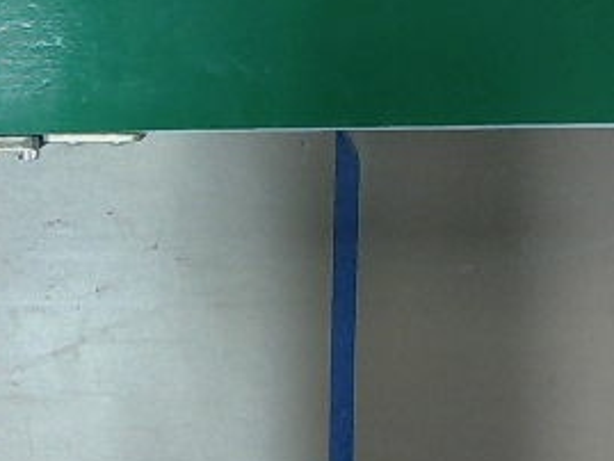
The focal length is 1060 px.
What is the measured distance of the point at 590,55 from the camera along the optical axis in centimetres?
35.4

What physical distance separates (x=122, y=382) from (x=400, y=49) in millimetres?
192

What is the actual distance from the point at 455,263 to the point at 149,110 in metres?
0.154

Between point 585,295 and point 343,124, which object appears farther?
point 585,295

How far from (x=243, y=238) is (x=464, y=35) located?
5.29 inches

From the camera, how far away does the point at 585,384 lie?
45.6 cm

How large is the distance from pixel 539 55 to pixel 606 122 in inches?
1.26

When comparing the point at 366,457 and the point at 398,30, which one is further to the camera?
the point at 366,457

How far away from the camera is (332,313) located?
0.445 meters

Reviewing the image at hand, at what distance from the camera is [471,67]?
353mm

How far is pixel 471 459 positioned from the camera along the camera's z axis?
0.463 meters

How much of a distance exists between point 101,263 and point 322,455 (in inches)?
4.89

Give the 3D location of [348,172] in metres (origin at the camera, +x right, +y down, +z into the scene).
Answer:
(0.017, -0.024, 0.431)

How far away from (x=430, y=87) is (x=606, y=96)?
2.33 inches

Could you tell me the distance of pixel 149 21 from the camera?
1.135 ft

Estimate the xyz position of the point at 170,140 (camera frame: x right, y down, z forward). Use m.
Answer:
(-0.055, -0.036, 0.425)

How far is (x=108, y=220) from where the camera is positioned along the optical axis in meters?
0.432

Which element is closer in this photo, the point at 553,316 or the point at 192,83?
the point at 192,83

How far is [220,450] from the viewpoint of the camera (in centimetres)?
45.8

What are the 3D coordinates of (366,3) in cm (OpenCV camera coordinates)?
(2.0, -7.5, 34.8)

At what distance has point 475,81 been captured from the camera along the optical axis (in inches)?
13.95
